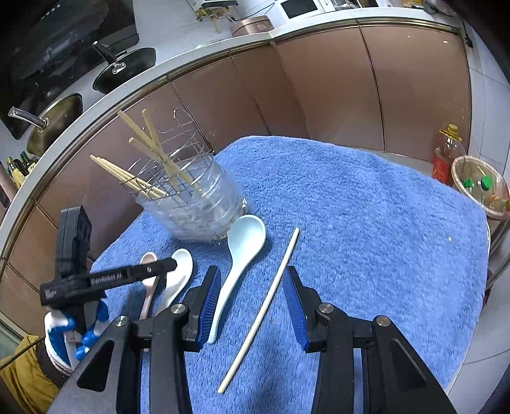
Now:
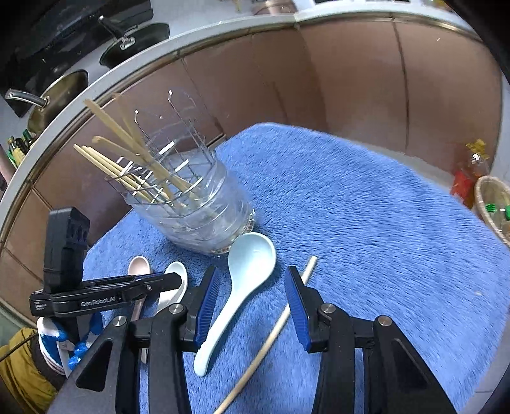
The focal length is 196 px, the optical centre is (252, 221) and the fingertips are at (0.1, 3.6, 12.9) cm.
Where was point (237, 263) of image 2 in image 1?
[236, 241]
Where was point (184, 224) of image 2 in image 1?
[190, 212]
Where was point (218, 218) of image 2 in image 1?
[217, 205]
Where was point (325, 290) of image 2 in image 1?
[310, 253]
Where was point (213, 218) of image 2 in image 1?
[213, 205]
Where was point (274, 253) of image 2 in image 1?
[264, 230]
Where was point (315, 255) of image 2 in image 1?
[298, 228]
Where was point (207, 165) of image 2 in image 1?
[204, 168]
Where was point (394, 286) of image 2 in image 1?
[366, 241]
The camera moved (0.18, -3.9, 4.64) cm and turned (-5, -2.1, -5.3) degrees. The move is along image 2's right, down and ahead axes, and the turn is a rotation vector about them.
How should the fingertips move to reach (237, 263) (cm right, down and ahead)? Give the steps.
Same point in image 1: (236, 241)
Lens distortion: small
Corrected for the turn = (236, 241) rotated by (5, 2.1, 5.3) degrees = (242, 223)
Shift in y = 223 - 263 = -40 px
Pixels from centre = 223 - 221 = 2 px
Depth = (focal length * move down - pixels from centre * move ahead) / shift = (196 * (-3.9) - 2 * 4.64) / (-40) = (-764.4 - 9.28) / (-40) = -773.68 / (-40) = 19.3 cm
Right of the camera = (x - centre x) * depth / focal length = (237 - 252) * 19.3 / 196 = -1.5 cm
Down from the camera = (y - centre y) * depth / focal length = (263 - 221) * 19.3 / 196 = 4.1 cm
Offset = (right, down, depth) - fingertips = (-1.5, 4.1, 19.3) - (0.1, 3.6, 12.9) = (-1.6, 0.5, 6.4) cm
Is that point where the fingertips would close? no
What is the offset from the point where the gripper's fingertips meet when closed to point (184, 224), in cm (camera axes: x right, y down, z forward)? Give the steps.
Same point in image 1: (190, 212)
Lens distortion: small
Corrected for the turn = (190, 212) rotated by (5, 2.1, 5.3) degrees = (199, 190)
Shift in y = 190 - 224 = -34 px
Pixels from centre = 190 - 221 = -31 px
Depth = (focal length * move down - pixels from centre * move ahead) / shift = (196 * (-3.9) - (-31) * 4.64) / (-34) = (-764.4 - (-143.84)) / (-34) = -620.56 / (-34) = 18.3 cm
Right of the camera ≈ -6.6 cm
Down from the camera ≈ 0.3 cm
Offset = (right, down, depth) - fingertips = (-6.6, 0.3, 18.3) - (0.1, 3.6, 12.9) = (-6.7, -3.3, 5.4) cm
Is that point where the fingertips would close? no
